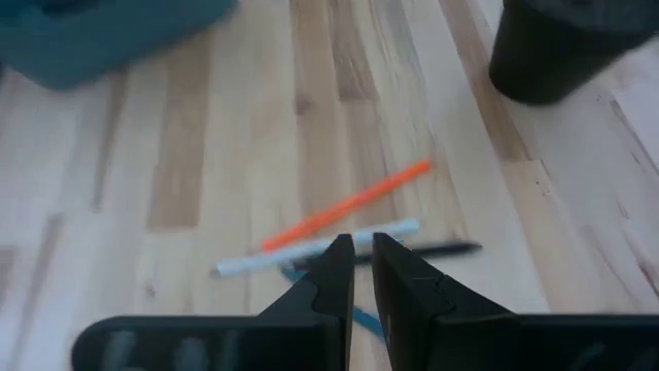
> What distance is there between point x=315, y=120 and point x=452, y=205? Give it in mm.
About 148 millimetres
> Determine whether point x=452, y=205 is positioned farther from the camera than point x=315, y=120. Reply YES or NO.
NO
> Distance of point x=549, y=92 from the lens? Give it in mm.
About 298 millimetres
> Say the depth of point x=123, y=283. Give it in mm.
About 263 millimetres
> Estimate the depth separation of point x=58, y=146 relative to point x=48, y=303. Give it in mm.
About 64 millimetres
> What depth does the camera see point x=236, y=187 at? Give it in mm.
About 296 millimetres
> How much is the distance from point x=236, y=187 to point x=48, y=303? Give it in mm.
About 169 millimetres
